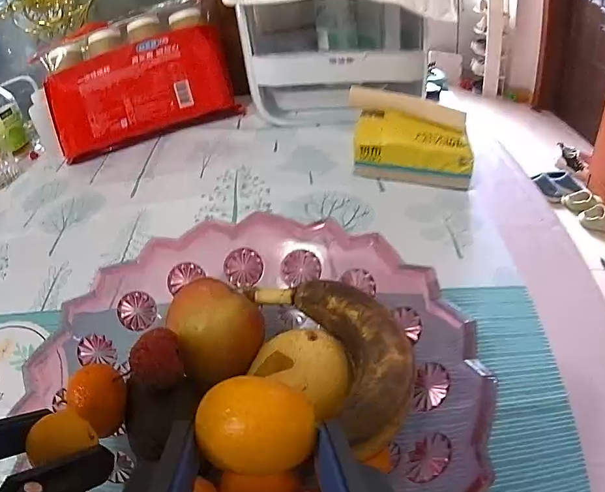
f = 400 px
Tell me which of the surface at column 202, row 135 and the surface at column 52, row 279 sits nearer to the lens.
Answer: the surface at column 52, row 279
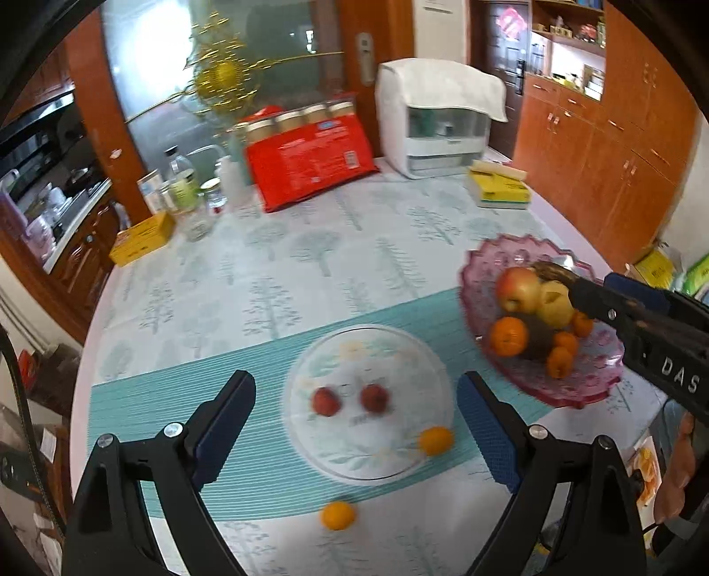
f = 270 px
Tell me which of the surface at column 269, row 319 and the surface at column 577, row 226 sits nearer to the lens.
Answer: the surface at column 269, row 319
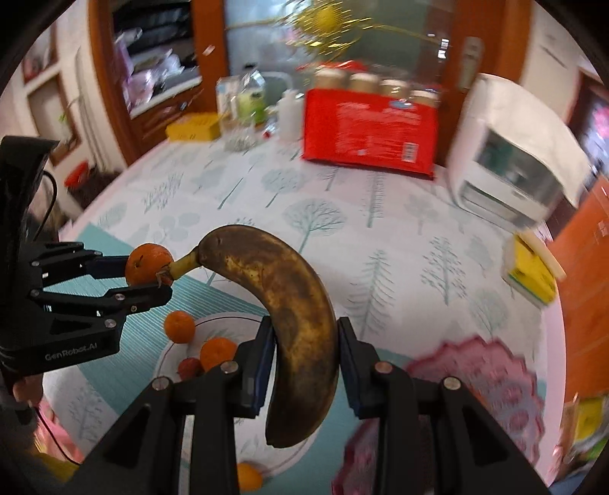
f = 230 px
Tell me which of the surface at column 218, row 342 and the surface at column 316, row 172 sits nearer to the lens.
Answer: the surface at column 218, row 342
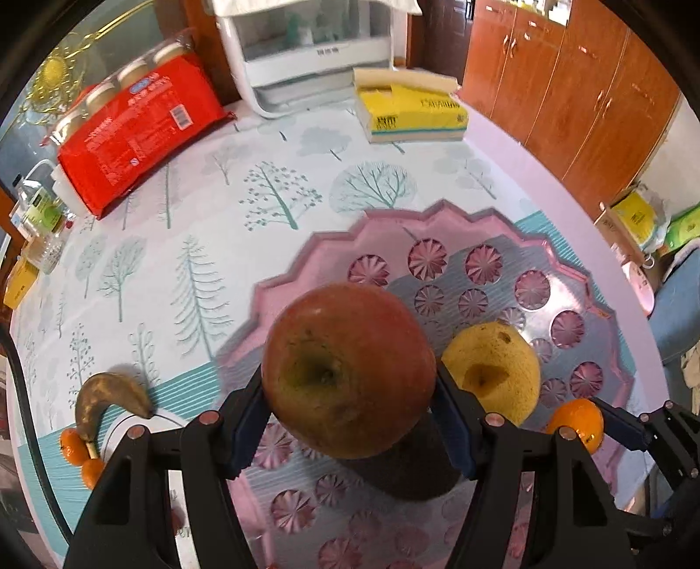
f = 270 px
Tell me which of the surface at column 327, row 339 and the surface at column 499, row 395 sits nearer to the lens.
Answer: the surface at column 327, row 339
